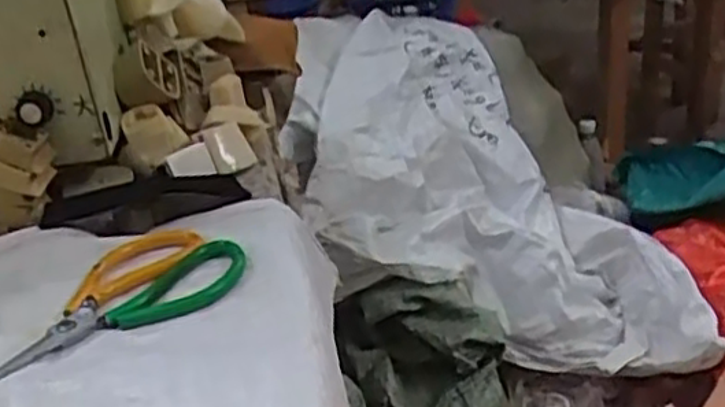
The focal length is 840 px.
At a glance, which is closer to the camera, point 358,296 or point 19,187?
point 19,187

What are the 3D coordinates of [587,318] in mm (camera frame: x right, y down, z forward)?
(306, 157, 1155)

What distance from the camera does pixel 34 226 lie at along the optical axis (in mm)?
608

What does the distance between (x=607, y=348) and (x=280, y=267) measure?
718 millimetres

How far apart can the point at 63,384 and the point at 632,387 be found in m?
0.919

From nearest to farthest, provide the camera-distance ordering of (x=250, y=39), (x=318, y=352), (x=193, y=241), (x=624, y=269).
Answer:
(x=318, y=352)
(x=193, y=241)
(x=250, y=39)
(x=624, y=269)

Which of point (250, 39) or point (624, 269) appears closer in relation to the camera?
point (250, 39)

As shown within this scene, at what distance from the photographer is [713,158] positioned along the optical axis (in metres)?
1.417

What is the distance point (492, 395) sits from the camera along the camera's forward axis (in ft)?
3.458

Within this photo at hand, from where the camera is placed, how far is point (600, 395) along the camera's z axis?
1.179m

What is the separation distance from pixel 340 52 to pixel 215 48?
56.9 cm

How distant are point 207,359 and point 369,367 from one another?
0.581m

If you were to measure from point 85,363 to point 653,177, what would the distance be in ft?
3.748

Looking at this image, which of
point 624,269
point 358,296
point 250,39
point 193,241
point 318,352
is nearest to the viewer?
point 318,352

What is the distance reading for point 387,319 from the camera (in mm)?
1012

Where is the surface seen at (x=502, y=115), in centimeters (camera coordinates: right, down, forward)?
(23.5, -14.8, 143.1)

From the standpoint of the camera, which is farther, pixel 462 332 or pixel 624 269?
pixel 624 269

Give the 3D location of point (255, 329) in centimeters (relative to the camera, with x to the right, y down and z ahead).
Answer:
(-6.3, 7.5, 49.4)

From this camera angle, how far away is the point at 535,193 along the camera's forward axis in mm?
1330

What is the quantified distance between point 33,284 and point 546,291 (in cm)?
76.3

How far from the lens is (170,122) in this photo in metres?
0.722

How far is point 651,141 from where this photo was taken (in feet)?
9.252

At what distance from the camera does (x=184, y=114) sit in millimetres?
746
